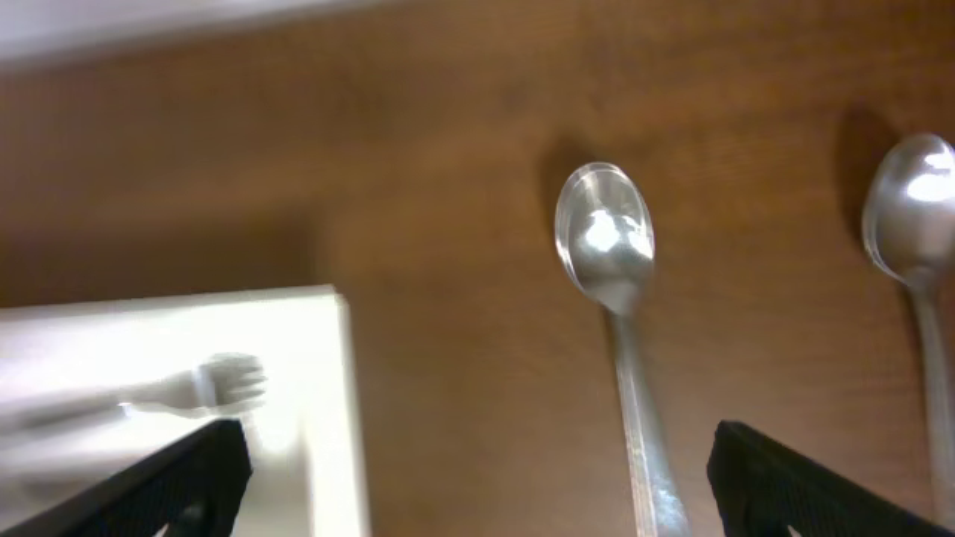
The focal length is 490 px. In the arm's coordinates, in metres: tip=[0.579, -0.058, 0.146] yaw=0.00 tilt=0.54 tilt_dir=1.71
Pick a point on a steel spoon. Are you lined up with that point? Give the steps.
Steel spoon: at (602, 223)
Going straight down, the gripper lands at: (499, 366)
Offset right in the picture ≈ 0.050 m
Offset up in the picture ≈ 0.071 m
Picture right, in the arm's axes = (cos(yaw), sin(yaw)) = (cos(0.00), sin(0.00)) = (1.000, 0.000)
Picture up, in the arm's axes = (-sin(yaw), cos(yaw)) = (0.000, 1.000)
Move = offset right · picture right + offset up · picture up = 0.050 · (1.000, 0.000) + 0.071 · (0.000, 1.000) = (0.050, 0.071) m
Target = tip + move = (0.579, -0.058) + (0.050, 0.071) = (0.629, 0.013) m
Length of the move = √(0.050² + 0.071²) = 0.087 m
Lined up (within 0.02 m)? 0.087 ≥ 0.02, so no
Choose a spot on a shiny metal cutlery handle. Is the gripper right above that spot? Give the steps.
Shiny metal cutlery handle: at (658, 506)
Going straight down, the gripper lands at: (499, 366)
Offset right in the picture ≈ 0.077 m
Offset up in the picture ≈ -0.066 m
Picture right, in the arm's axes = (cos(yaw), sin(yaw)) = (cos(0.00), sin(0.00)) = (1.000, 0.000)
Picture up, in the arm's axes = (-sin(yaw), cos(yaw)) = (0.000, 1.000)
Move = offset right · picture right + offset up · picture up = 0.077 · (1.000, 0.000) + (-0.066) · (0.000, 1.000) = (0.077, -0.066) m
Target = tip + move = (0.579, -0.058) + (0.077, -0.066) = (0.656, -0.124) m
Length of the move = √(0.077² + (-0.066)²) = 0.101 m
Lined up (within 0.02 m)? 0.101 ≥ 0.02, so no
